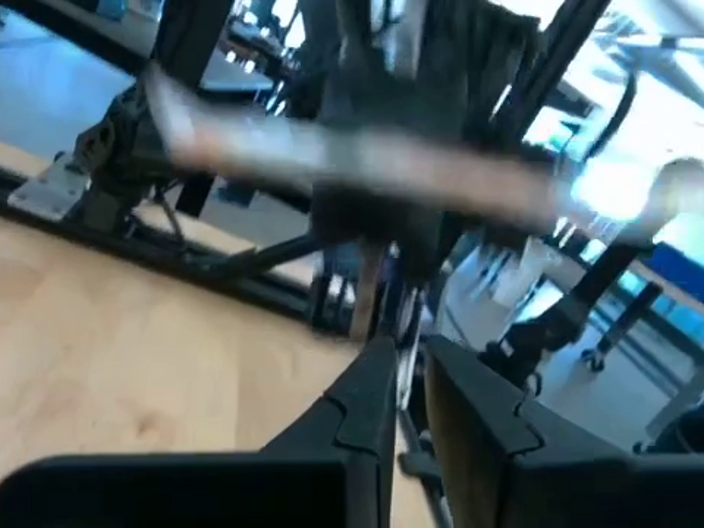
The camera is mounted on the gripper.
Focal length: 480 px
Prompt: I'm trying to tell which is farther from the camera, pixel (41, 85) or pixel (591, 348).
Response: Pixel (591, 348).

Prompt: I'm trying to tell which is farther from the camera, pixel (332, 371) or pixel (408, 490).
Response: Pixel (332, 371).

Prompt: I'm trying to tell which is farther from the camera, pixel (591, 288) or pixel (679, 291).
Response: Pixel (679, 291).

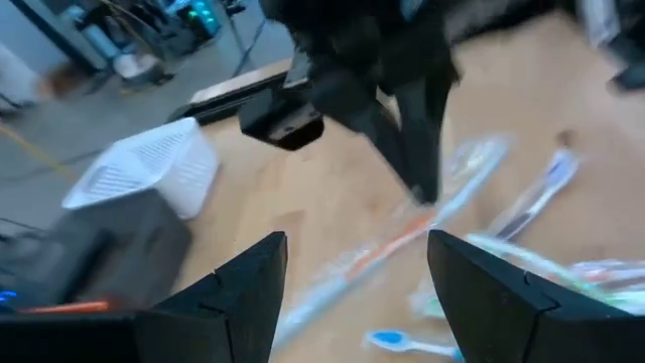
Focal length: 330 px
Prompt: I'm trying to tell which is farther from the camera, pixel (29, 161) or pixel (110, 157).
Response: Pixel (29, 161).

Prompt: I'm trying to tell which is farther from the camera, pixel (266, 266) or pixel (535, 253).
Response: Pixel (535, 253).

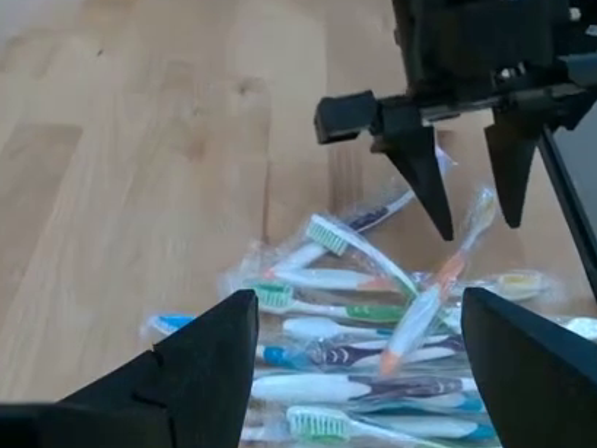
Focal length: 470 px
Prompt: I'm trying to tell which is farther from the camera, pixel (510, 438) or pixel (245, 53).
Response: Pixel (245, 53).

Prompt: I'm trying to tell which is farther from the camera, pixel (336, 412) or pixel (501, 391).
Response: Pixel (336, 412).

